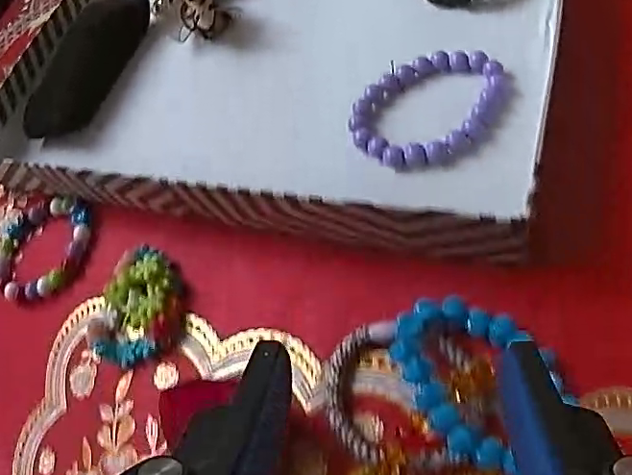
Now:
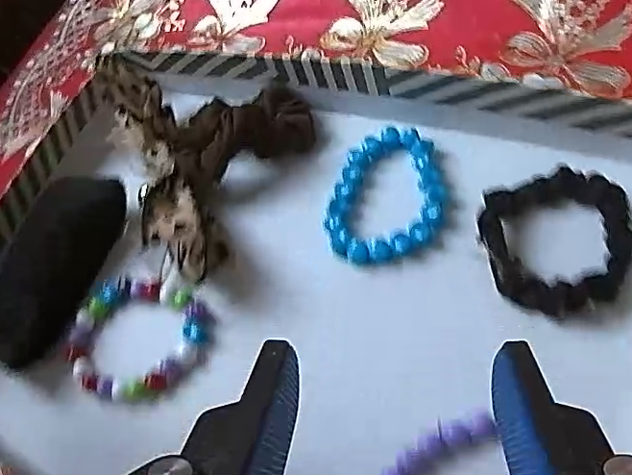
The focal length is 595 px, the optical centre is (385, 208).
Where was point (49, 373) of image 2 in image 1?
[87, 134]
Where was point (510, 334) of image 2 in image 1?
[438, 21]
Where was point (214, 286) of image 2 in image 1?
[221, 44]
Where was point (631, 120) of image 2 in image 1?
out of view
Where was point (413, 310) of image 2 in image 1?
[368, 21]
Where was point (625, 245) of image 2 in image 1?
out of view
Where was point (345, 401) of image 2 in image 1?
[324, 78]
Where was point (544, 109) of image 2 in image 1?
out of view
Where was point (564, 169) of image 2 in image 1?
out of view
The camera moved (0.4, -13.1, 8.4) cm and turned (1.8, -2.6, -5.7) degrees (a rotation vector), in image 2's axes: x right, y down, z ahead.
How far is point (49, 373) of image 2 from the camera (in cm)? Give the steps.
In image 1: (87, 134)
Lens distortion: too large to triangulate
Estimated depth ≈ 24.8 cm
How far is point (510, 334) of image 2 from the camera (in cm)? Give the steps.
In image 1: (438, 21)
Lens distortion: too large to triangulate
Estimated depth ≈ 21.4 cm
